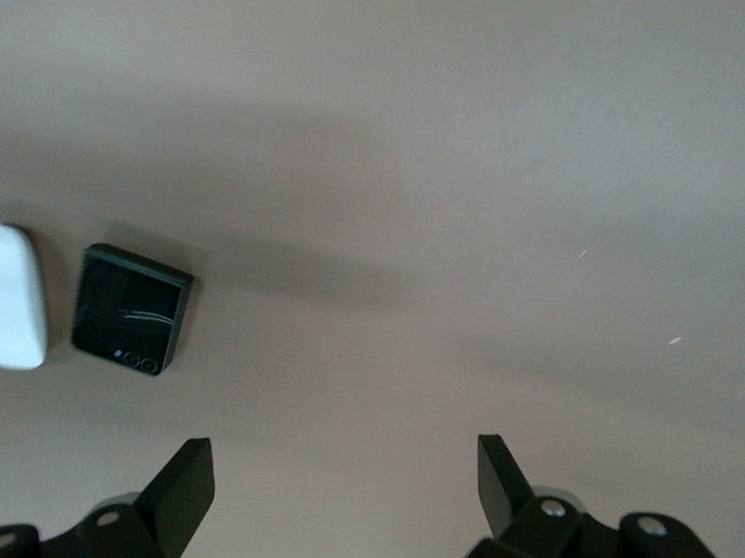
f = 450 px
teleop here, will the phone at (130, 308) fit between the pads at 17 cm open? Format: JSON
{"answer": true}
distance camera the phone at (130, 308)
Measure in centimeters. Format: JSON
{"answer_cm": 31.6}
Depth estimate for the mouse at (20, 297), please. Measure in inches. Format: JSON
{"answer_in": 12.5}
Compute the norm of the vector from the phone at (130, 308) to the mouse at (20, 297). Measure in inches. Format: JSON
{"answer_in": 3.2}
